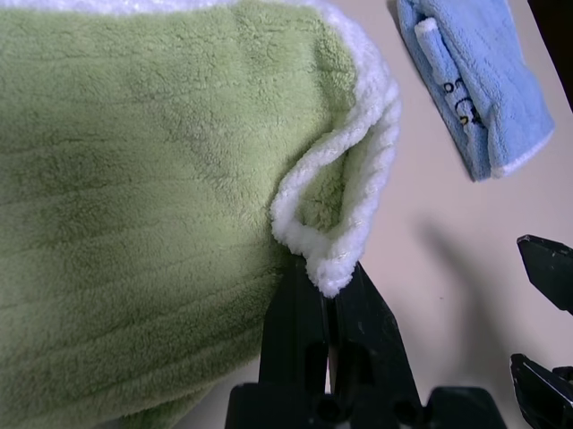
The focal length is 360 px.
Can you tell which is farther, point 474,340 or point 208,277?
point 474,340

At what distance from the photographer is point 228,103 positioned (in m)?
0.119

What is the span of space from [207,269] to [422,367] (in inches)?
6.79

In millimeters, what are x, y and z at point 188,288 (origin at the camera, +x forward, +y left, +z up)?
(107, 30, -22)

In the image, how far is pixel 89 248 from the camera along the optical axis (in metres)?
0.100

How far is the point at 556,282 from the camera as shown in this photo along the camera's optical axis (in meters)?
0.188

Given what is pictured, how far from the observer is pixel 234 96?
0.391ft

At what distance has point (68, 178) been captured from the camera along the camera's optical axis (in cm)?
10.2

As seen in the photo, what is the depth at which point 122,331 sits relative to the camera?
0.099m

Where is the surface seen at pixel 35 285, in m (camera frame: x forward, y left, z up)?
(0.094, 0.068, -0.018)

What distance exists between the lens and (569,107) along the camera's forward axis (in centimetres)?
49.9

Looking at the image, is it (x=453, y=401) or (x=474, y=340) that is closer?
(x=453, y=401)

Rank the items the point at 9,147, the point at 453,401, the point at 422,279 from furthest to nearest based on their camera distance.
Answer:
the point at 422,279, the point at 9,147, the point at 453,401

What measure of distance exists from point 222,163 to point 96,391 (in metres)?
0.074

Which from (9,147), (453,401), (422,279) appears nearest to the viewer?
(453,401)

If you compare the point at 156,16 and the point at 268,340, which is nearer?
the point at 268,340

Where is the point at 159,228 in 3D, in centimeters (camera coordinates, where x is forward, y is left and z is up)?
(10.6, 3.8, -0.3)

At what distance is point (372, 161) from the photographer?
0.331ft

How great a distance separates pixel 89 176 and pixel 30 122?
0.072 ft

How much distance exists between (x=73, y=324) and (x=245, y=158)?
70 millimetres

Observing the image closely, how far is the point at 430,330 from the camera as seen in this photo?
0.753ft
